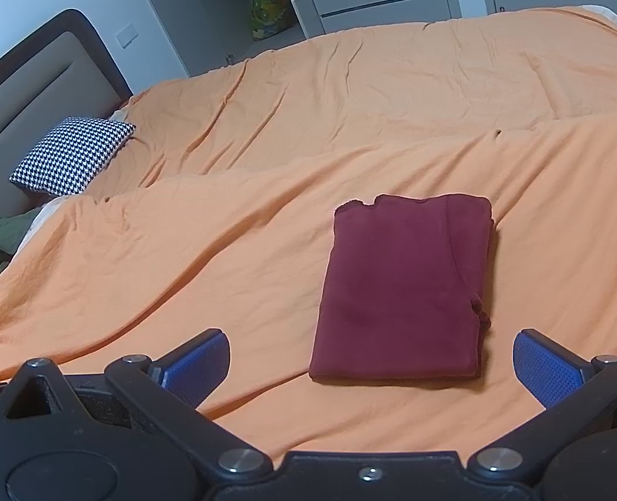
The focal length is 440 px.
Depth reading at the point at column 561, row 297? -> 43.9cm.
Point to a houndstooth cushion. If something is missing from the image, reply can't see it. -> column 72, row 163
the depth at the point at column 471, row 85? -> 96.0cm.
